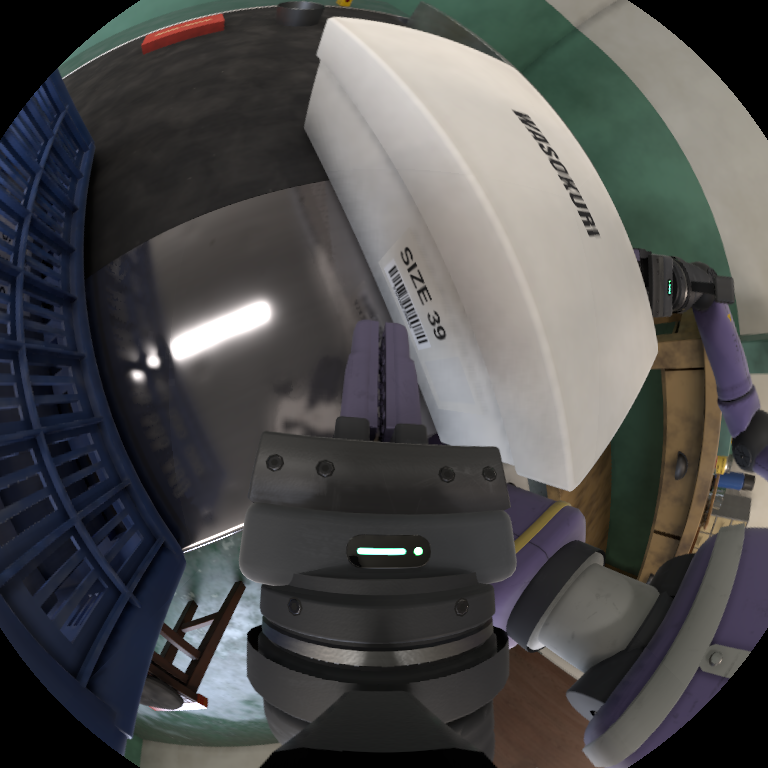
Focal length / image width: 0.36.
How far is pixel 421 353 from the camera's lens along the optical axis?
17.8 centimetres

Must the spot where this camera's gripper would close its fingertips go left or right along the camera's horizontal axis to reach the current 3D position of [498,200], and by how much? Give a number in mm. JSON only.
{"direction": "right", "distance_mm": 46}

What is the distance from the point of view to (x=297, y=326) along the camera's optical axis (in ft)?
0.565

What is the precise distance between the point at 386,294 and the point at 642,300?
0.214m

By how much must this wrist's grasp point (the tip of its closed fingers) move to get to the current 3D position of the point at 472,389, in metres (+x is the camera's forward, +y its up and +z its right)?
(0.017, -0.026, 0.050)

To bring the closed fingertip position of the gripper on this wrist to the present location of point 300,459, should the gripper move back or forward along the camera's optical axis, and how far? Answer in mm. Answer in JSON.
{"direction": "back", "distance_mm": 63}

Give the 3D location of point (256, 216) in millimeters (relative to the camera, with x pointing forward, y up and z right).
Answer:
(159, 122, -93)

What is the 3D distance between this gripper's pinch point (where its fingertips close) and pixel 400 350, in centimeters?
2.2

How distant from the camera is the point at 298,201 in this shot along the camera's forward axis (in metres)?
0.170

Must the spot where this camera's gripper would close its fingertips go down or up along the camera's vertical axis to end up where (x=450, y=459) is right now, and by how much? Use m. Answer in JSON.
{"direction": "down", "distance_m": 0.044}

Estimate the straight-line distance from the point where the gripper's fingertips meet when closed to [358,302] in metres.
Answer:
0.070

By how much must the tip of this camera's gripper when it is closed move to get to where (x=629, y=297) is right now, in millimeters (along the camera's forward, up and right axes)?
(3, 38, 175)

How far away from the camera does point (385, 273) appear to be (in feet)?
0.567

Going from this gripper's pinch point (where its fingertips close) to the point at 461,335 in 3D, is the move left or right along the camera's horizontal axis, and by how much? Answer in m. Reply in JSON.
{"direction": "right", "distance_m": 0.041}

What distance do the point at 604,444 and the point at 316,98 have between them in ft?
1.005

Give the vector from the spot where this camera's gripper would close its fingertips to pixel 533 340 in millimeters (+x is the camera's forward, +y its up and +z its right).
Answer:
(-38, -7, 57)

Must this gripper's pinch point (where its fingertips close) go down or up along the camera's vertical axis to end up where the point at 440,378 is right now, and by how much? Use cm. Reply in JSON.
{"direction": "down", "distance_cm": 2.0}

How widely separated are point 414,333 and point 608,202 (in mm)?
208

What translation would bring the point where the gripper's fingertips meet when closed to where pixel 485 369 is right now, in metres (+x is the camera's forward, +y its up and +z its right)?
(0.000, -0.016, 0.052)

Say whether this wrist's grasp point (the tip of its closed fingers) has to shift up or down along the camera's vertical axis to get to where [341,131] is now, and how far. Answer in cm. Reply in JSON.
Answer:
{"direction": "up", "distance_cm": 14.8}
